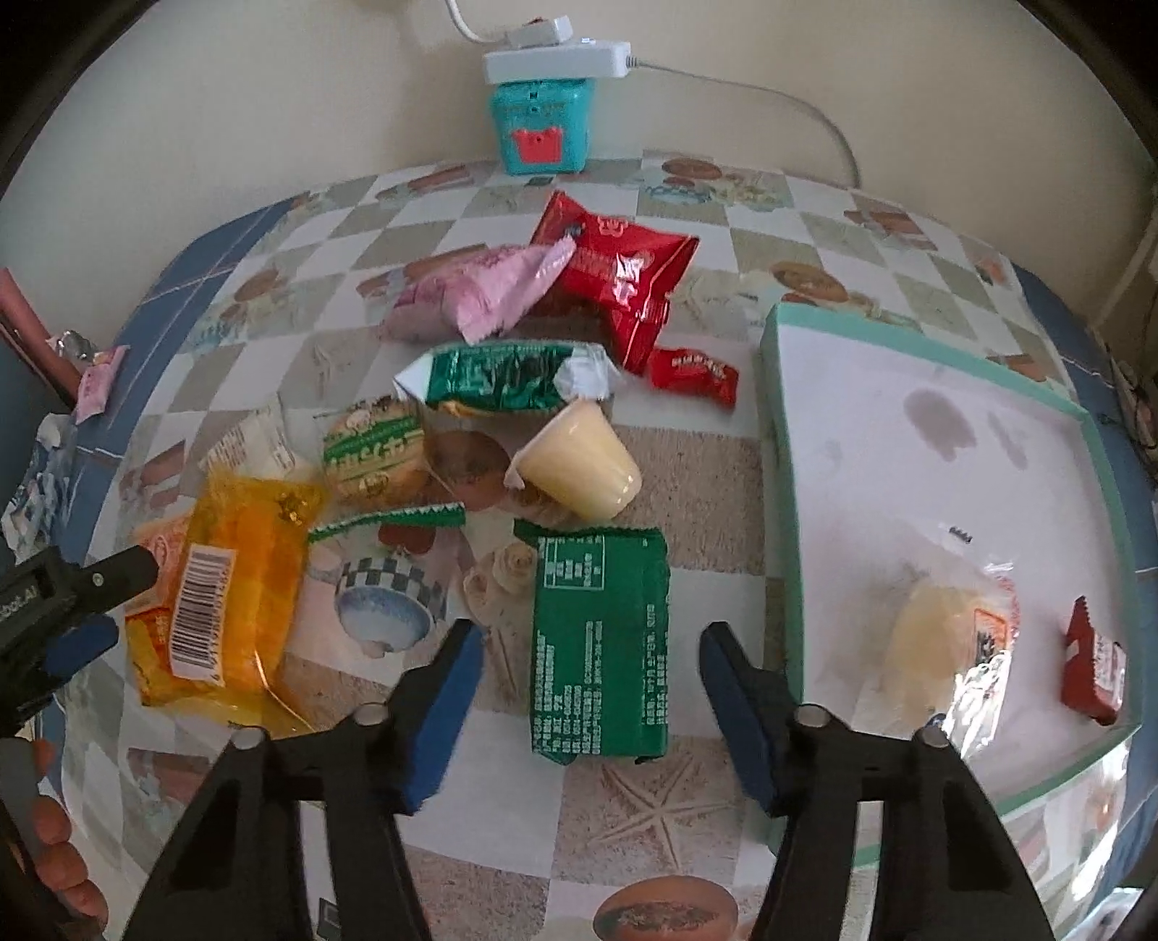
gripper opening for the green packet (mm)	42
depth of the green packet (mm)	131
range the pink bag at (485,293) to the red bag at (619,271) (mm)	58
nearest pick (the pink bag at (485,293), the teal box)	pink bag
camera depth of the yellow pudding cup (mm)	150
